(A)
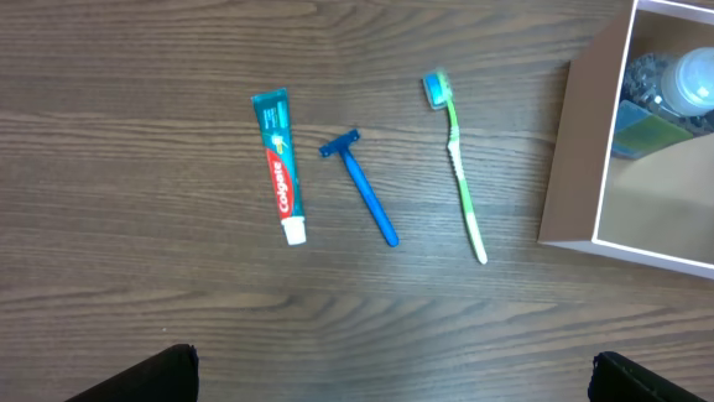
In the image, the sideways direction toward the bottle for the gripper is right.
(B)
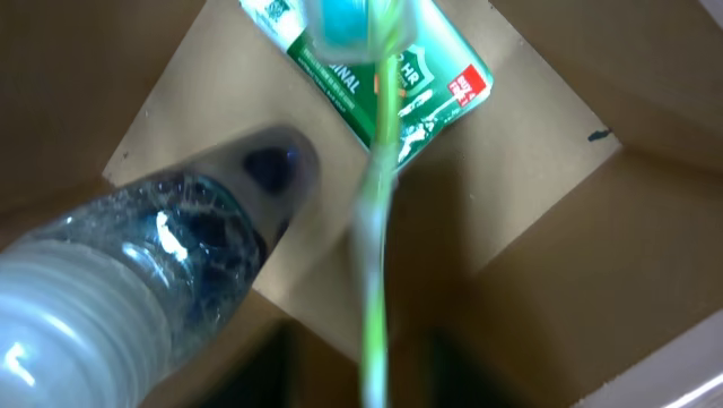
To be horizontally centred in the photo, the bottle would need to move right.
